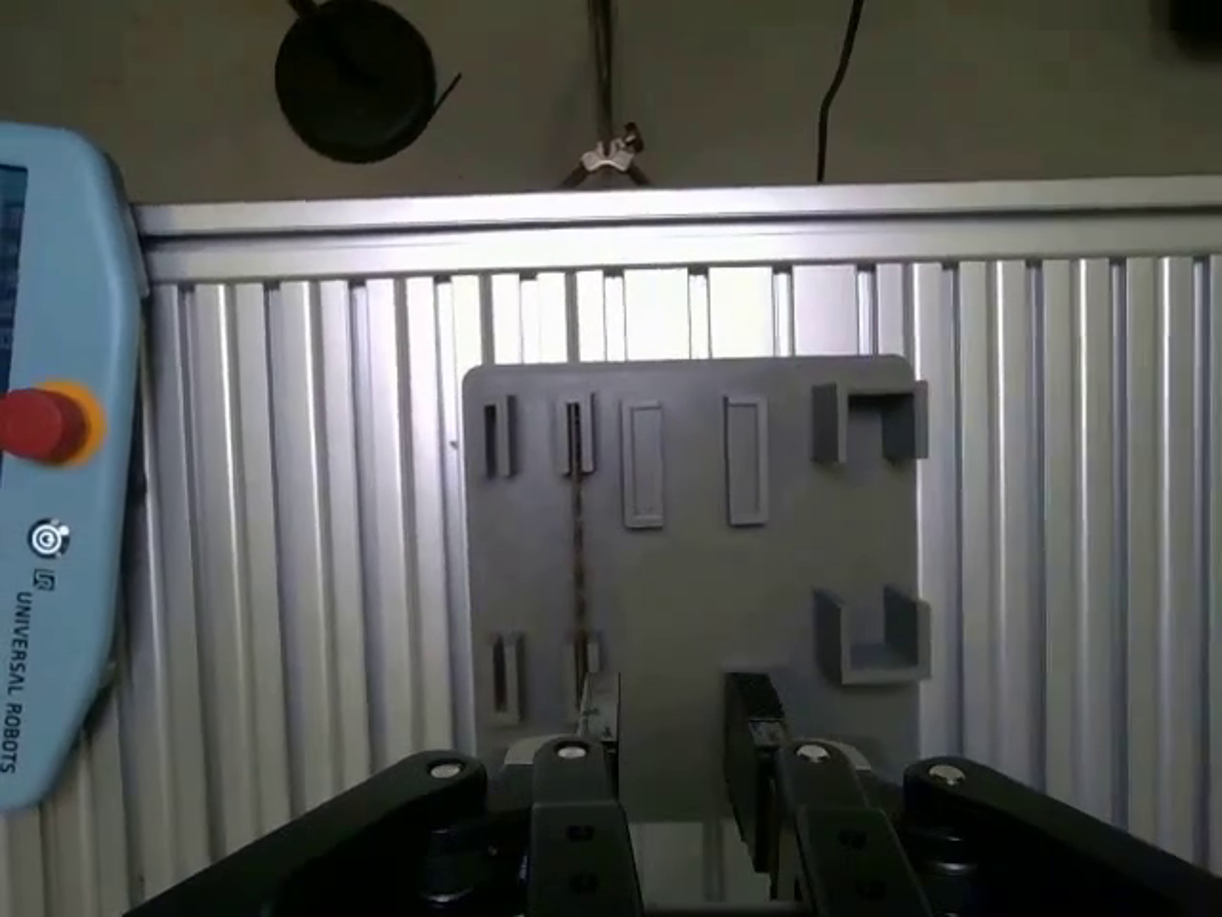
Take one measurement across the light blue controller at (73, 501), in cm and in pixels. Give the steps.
True span ≈ 26.3 cm
Endpoints: (73, 132), (73, 744)
Span in pixels = 744 − 132 = 612 px
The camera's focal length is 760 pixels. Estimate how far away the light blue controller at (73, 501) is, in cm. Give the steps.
Distance = focal length × true span ÷ span in pixels = 760 × 26.3 ÷ 612 = 32.7 cm
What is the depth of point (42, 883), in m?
0.356
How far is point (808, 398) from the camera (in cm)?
34.6
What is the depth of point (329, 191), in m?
1.145
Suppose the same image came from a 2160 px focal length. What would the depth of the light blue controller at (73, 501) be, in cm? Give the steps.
Distance = focal length × true span ÷ span in pixels = 2160 × 26.3 ÷ 612 = 92.8 cm
